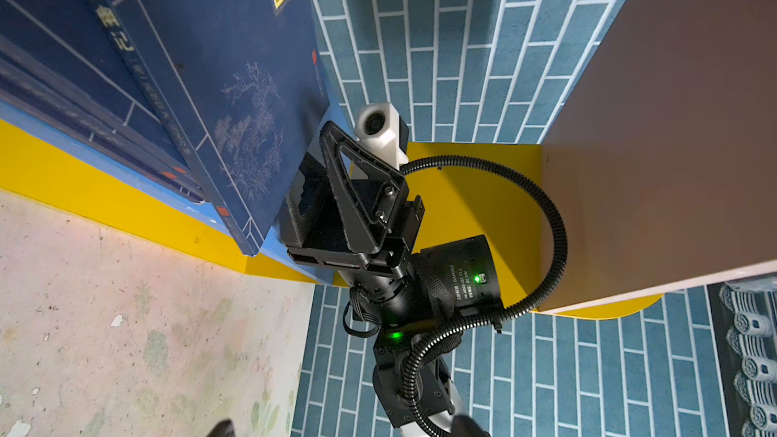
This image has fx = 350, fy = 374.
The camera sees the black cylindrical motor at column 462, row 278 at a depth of 0.262 m.
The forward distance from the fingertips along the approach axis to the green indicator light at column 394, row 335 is 0.158 m.
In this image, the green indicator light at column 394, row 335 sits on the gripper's right.
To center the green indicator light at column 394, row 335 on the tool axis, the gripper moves 0.045 m right and 0.113 m down.
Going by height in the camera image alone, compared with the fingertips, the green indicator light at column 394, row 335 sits higher.
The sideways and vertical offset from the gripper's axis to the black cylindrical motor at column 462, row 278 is 0.092 m right and 0.060 m down.
